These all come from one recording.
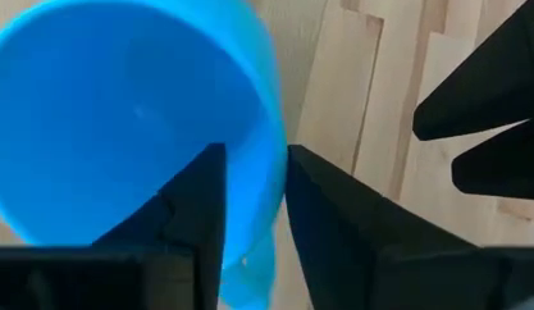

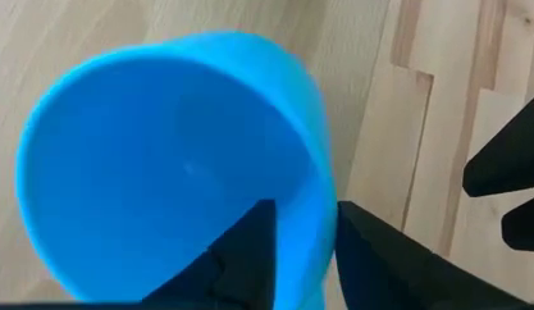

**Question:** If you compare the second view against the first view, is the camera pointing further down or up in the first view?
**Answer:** down

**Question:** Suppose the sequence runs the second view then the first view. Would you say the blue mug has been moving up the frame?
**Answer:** yes

